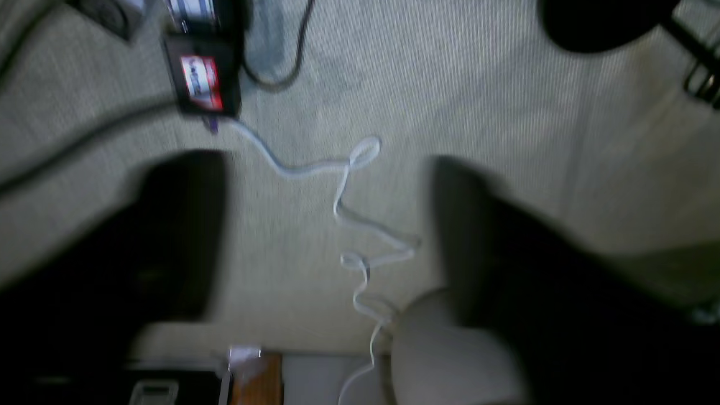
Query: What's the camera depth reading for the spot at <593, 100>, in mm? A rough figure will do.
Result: About 657mm.
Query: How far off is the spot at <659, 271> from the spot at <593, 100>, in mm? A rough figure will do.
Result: About 584mm.
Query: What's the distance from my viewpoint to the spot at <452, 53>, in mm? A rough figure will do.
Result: About 581mm.
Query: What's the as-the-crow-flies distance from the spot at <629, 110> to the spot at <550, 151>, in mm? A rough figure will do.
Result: About 126mm.
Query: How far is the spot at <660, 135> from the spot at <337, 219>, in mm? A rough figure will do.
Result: About 576mm.
